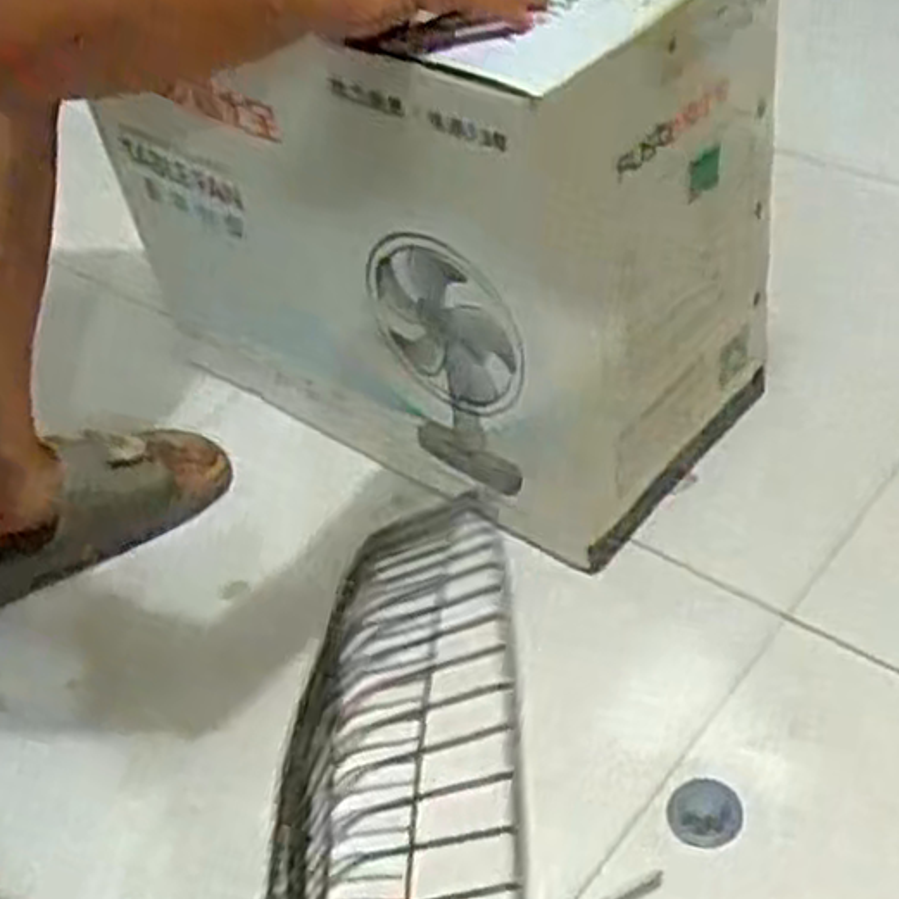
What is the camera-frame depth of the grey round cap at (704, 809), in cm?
88.2
